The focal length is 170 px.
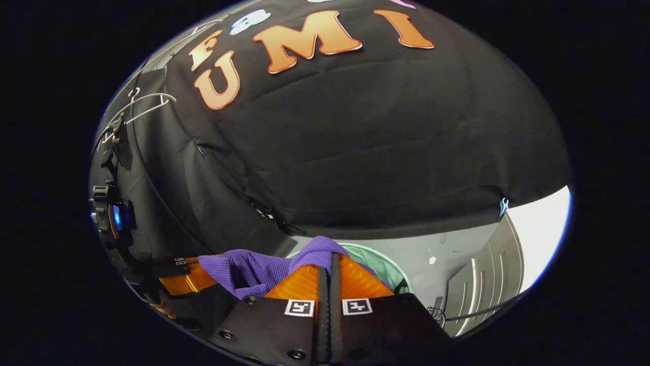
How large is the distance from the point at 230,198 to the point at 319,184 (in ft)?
1.71

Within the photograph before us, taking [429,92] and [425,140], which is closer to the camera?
[429,92]

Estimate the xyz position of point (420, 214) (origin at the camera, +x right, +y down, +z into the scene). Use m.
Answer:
(0.504, 0.166, 0.761)

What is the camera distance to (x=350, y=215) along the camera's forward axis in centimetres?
85.7

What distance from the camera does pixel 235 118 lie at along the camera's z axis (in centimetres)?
60.0

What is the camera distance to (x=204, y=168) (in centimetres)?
68.6

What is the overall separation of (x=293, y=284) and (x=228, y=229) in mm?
943

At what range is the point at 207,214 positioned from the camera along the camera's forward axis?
2.387 feet

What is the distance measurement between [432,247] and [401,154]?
663mm

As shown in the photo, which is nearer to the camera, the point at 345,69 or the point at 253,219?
the point at 345,69

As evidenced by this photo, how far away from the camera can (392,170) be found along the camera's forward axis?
25.08 inches

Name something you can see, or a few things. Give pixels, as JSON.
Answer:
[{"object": "bare white hanger", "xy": [147, 103]}]

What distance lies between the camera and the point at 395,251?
2.821 ft

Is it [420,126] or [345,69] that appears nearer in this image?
[345,69]

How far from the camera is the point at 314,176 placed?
2.408 feet

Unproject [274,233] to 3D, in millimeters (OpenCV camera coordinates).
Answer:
(-348, 351, 1005)

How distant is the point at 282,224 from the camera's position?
3.353 feet

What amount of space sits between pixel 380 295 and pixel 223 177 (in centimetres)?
92.4
